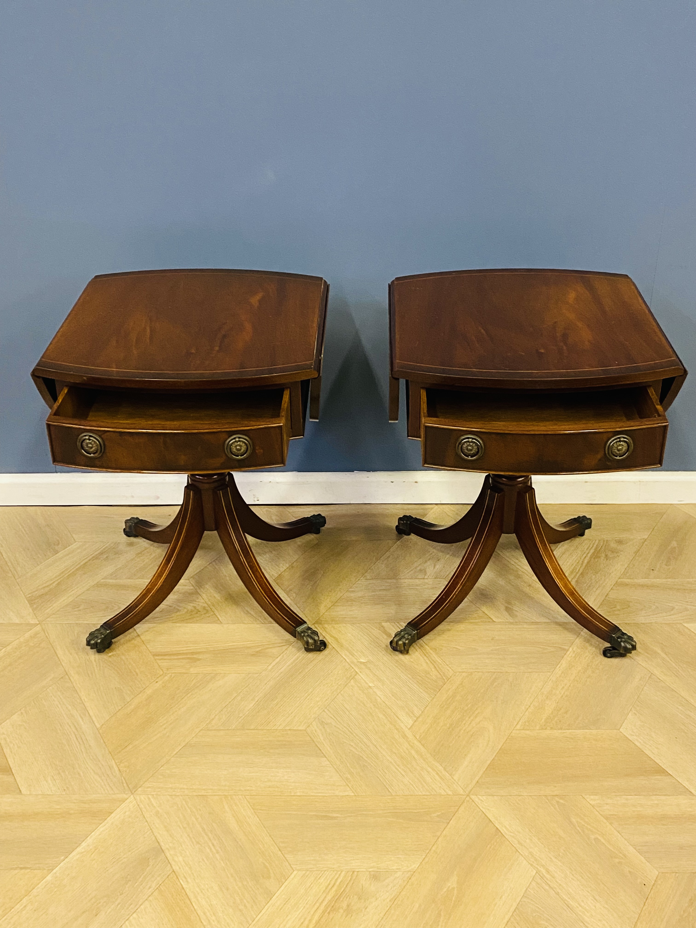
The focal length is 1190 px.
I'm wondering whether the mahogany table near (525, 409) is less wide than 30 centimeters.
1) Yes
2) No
2
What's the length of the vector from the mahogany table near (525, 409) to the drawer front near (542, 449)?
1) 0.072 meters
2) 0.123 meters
2
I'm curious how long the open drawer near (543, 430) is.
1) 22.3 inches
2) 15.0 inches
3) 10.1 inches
2
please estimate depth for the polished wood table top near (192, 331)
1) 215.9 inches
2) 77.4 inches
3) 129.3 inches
2
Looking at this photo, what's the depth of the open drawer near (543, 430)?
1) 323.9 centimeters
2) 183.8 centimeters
2
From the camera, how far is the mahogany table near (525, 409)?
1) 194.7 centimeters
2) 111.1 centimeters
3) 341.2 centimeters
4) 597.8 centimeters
1
